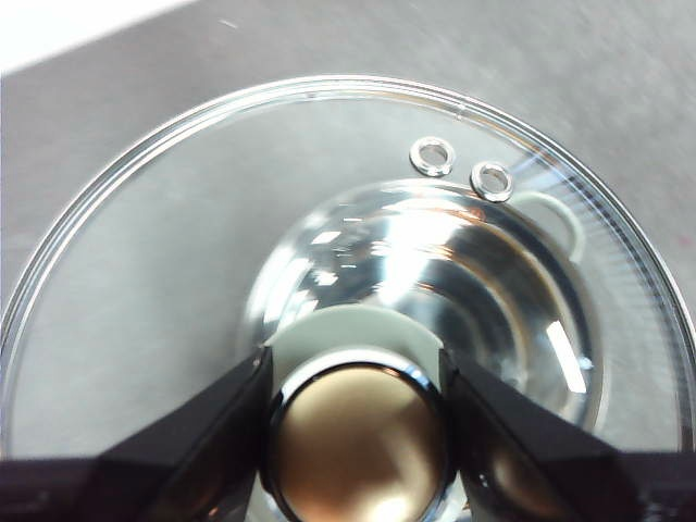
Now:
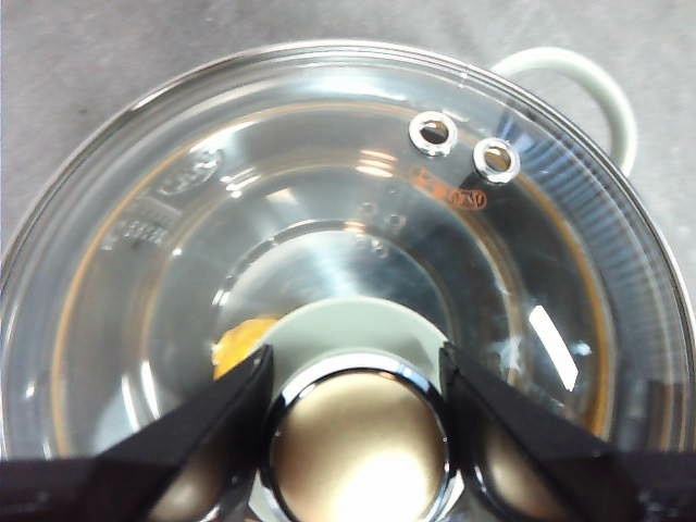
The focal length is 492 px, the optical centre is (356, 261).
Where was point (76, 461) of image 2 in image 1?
on the gripper
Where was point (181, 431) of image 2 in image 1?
on the gripper
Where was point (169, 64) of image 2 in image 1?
[315, 194]
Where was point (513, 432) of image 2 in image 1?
on the gripper
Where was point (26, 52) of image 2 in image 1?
[234, 181]
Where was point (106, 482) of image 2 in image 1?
on the gripper
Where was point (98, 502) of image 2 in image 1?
on the gripper
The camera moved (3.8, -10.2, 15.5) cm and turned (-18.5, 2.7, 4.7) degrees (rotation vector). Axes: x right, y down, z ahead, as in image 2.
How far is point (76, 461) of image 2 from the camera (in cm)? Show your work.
In image 1: it moves with the camera, so can't triangulate
Depth by eye ~ 6.7 cm
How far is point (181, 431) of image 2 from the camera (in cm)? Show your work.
In image 1: it moves with the camera, so can't triangulate
Depth by eye ~ 9.0 cm
